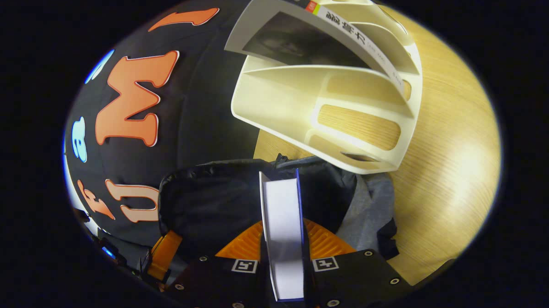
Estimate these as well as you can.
What depth does the camera see the surface at (280, 233) at?
A) 72 mm
B) 106 mm
-> B
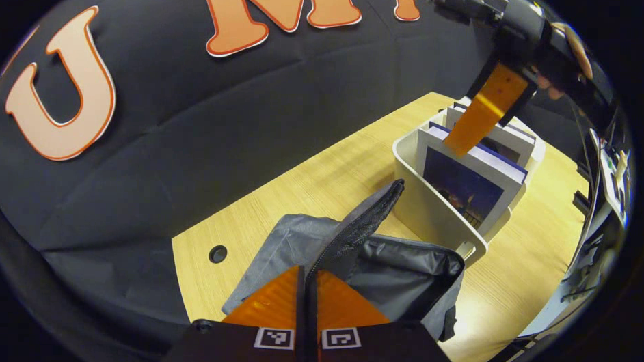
What depth does the camera see the surface at (424, 154) at?
A) 147 mm
B) 307 mm
-> B
